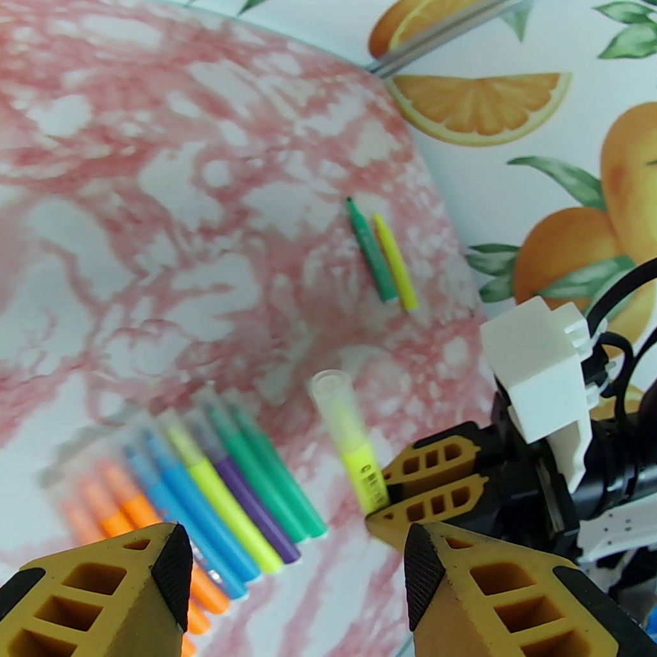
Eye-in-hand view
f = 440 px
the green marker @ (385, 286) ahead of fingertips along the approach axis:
0.352 m.
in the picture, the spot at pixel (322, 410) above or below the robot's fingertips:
Above.
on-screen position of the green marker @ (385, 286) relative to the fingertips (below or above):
Above.
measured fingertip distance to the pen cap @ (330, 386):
0.084 m.
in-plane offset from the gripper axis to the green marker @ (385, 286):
Right: 0.113 m, down: 0.079 m.
